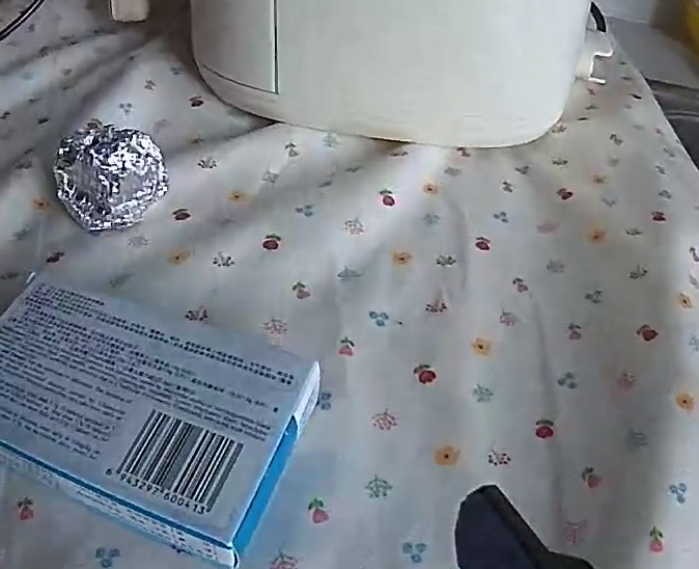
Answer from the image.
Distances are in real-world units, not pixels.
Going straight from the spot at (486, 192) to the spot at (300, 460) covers 157 millimeters.
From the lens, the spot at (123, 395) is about 171 millimeters away.
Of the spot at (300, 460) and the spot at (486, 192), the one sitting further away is the spot at (486, 192).
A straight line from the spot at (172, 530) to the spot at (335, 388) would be 75 millimeters long.
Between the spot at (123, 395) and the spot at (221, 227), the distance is 99 millimeters.
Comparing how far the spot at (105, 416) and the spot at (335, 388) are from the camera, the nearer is the spot at (105, 416).
